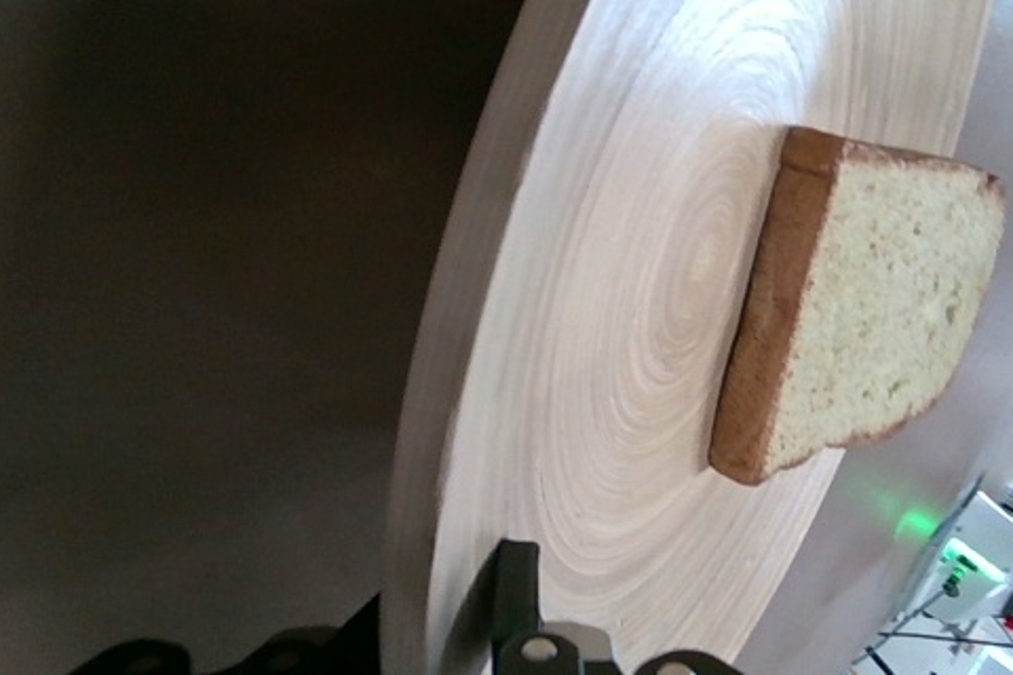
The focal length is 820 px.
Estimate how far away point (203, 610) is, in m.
0.187
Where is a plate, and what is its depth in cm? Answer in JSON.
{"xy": [640, 296], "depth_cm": 19.9}
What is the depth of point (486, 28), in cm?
16.9
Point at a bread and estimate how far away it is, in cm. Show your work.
Pixel: (862, 296)
Endpoints: (825, 449), (903, 151)
Apparent size = sqrt((903 - 825)^2 + (449 - 151)^2) = 308 px
True size ≈ 10.1 cm
Distance from the camera = focal length * true size / apparent size = 820 * 10.1 / 308 = 26.9 cm
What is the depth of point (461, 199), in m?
0.105
